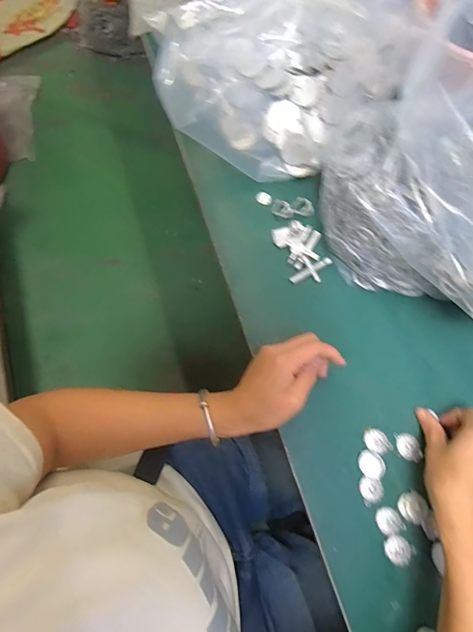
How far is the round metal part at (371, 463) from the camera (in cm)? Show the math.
Endpoints: (372, 451), (372, 478)
Actual size ≈ 2.8 cm
Size in pixels = 478 - 451 = 27 px
Focal length ≈ 370 px
Depth = focal length × actual size / size in pixels = 370 × 2.8 / 27 = 38.4 cm
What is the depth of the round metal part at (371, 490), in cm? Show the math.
Endpoints: (367, 477), (367, 505)
Actual size ≈ 2.8 cm
Size in pixels = 505 - 477 = 28 px
Depth = focal length × actual size / size in pixels = 370 × 2.8 / 28 = 37.0 cm
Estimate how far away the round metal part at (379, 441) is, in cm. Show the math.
Endpoints: (367, 428), (385, 454)
Actual size ≈ 3.3 cm
Size in pixels = √((385 - 367)² + (454 - 428)²) = 32 px
Depth = focal length × actual size / size in pixels = 370 × 3.3 / 32 = 38.2 cm
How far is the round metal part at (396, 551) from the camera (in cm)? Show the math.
Endpoints: (398, 535), (398, 567)
Actual size ≈ 3.1 cm
Size in pixels = 567 - 535 = 32 px
Depth = focal length × actual size / size in pixels = 370 × 3.1 / 32 = 35.8 cm
